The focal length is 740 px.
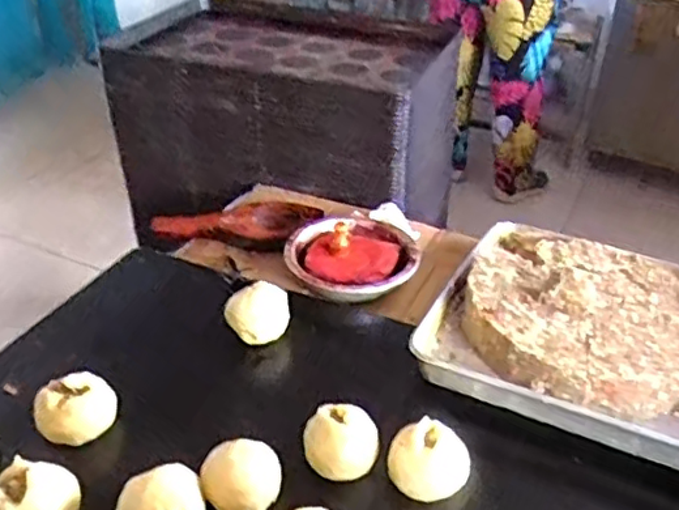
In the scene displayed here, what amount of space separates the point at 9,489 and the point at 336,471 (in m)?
0.31

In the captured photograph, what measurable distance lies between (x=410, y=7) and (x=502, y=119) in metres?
0.50

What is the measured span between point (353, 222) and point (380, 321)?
0.20 m

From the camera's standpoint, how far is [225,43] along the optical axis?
57.47 inches

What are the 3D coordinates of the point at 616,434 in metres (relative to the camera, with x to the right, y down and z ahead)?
(0.294, 0.190, 0.775)

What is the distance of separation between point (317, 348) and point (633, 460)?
402 millimetres

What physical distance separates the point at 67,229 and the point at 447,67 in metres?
1.57

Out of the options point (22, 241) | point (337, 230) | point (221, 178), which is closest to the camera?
point (337, 230)

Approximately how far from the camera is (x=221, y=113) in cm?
127.7

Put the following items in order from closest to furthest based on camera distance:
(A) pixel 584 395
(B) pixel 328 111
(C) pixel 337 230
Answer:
(A) pixel 584 395
(C) pixel 337 230
(B) pixel 328 111

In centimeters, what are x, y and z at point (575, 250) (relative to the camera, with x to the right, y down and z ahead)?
(34.5, -0.7, 107.3)

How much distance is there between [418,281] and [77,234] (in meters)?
1.66

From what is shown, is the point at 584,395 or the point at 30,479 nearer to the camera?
the point at 30,479

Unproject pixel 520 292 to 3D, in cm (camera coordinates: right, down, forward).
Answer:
(23.3, 4.8, 94.4)

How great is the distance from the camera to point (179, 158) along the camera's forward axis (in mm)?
1372

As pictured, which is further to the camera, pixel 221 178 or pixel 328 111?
pixel 221 178

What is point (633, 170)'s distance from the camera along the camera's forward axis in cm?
276.6

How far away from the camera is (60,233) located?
2.41 metres

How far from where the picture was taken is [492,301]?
2.990ft

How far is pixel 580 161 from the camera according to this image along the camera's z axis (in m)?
2.74

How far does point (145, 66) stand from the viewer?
126.6 centimetres

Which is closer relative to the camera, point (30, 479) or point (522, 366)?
point (30, 479)

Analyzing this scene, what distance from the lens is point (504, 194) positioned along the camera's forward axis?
8.953 ft
